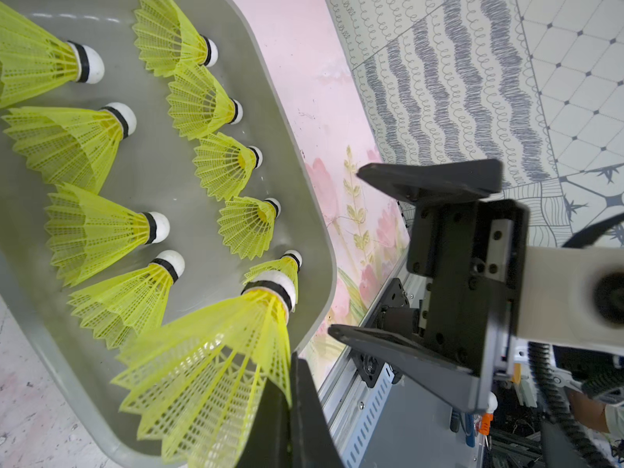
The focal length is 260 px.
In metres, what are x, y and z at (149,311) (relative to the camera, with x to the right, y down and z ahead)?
(-0.117, 0.052, 0.179)

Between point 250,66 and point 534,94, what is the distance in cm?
49.6

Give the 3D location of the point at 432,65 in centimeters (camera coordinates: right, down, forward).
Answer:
(23.7, -31.7, 54.3)

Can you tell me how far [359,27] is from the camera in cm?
58.1

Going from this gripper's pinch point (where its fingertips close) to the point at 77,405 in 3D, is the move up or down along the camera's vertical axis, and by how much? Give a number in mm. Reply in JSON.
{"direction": "down", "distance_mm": 41}

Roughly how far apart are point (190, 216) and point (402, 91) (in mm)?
541

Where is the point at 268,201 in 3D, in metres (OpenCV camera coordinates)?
(-0.053, -0.037, 0.309)

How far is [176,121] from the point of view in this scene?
25.5 cm

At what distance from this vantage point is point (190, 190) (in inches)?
10.22

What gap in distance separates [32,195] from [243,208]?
17.3 centimetres

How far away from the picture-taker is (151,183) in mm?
233

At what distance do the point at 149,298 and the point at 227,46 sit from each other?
0.265 m

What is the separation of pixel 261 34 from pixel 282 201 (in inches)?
9.55

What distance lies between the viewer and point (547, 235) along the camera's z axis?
1.874 ft

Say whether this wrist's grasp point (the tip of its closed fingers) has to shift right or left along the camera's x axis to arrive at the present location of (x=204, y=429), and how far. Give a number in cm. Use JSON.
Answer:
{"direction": "left", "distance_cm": 3.0}

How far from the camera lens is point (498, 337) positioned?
0.162m

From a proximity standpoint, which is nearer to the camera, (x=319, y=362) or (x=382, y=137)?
(x=319, y=362)

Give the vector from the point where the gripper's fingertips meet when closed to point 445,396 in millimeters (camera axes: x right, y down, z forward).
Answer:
(80, 34, 56)

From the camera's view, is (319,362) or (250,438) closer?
(250,438)

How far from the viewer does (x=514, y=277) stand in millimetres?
170

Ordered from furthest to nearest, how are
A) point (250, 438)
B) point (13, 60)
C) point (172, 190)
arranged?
1. point (172, 190)
2. point (13, 60)
3. point (250, 438)

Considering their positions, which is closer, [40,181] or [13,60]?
[13,60]

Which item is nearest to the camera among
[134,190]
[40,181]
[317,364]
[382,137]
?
[40,181]

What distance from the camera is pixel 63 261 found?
179 millimetres

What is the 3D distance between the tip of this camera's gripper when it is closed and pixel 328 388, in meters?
0.319

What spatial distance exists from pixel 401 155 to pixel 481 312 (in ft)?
1.807

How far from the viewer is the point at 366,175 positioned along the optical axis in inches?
6.65
